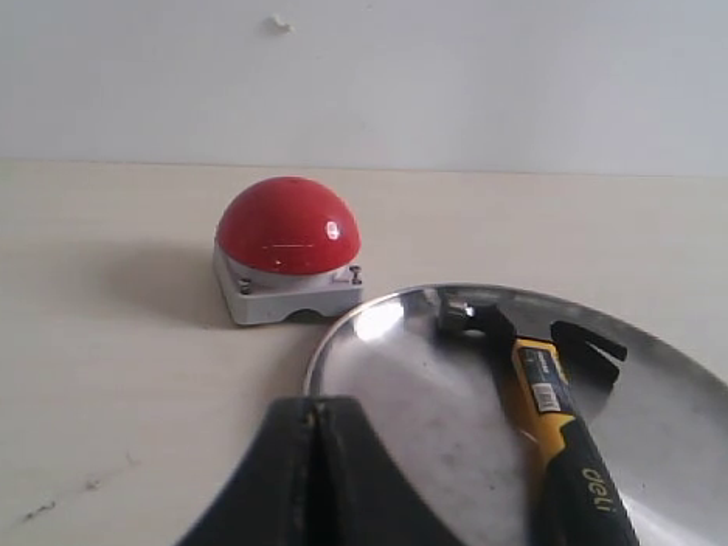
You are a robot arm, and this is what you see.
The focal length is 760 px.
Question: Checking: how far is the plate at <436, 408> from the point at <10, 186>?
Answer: A string stretched from the plate at <436, 408> to the point at <10, 186> would measure 36.4 cm.

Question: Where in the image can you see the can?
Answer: There isn't a can in this view.

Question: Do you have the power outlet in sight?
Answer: No

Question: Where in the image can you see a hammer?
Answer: <572, 472>

